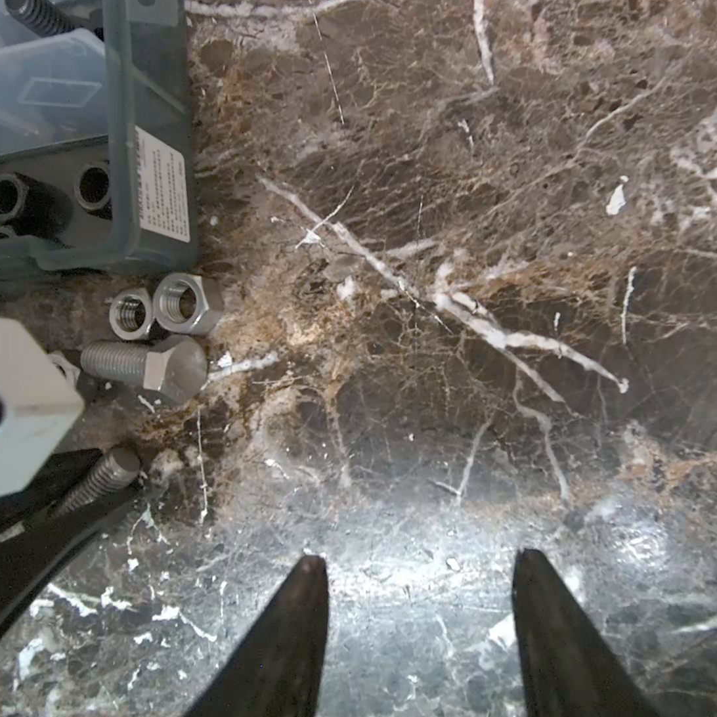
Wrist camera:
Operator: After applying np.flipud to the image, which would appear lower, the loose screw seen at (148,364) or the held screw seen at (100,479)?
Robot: the loose screw
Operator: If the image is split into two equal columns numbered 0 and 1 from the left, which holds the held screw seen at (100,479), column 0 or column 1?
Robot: column 0
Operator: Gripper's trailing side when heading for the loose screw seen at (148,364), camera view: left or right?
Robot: right
